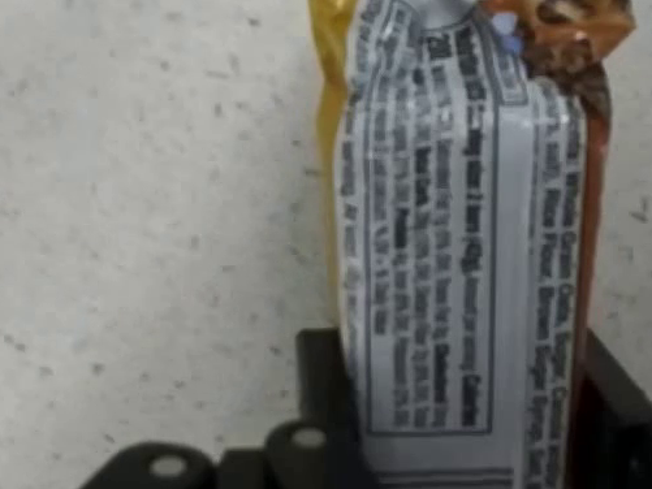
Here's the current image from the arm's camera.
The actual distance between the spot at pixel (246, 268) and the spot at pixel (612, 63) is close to 3.4 inches.
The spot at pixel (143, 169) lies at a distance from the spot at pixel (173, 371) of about 1.8 inches.
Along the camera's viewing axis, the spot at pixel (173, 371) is 8.4 inches out.
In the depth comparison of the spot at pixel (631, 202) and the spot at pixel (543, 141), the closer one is the spot at pixel (543, 141).
